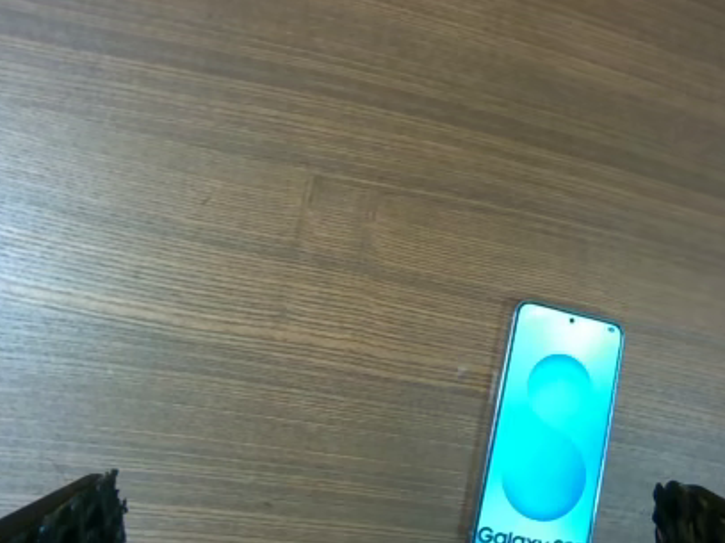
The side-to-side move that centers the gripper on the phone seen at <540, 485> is 7.9 cm right.
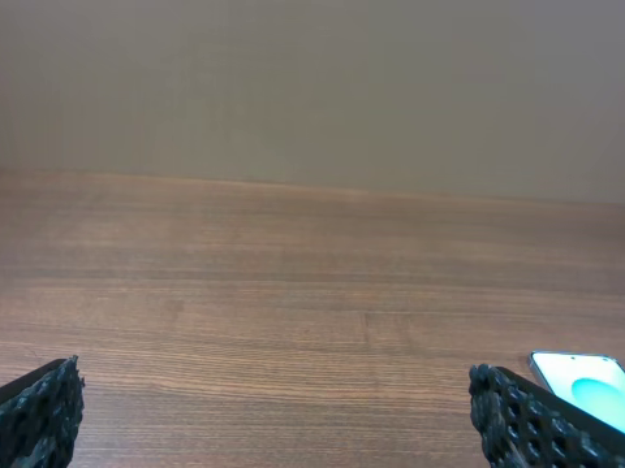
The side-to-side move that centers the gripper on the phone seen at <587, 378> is 23.3 cm right.
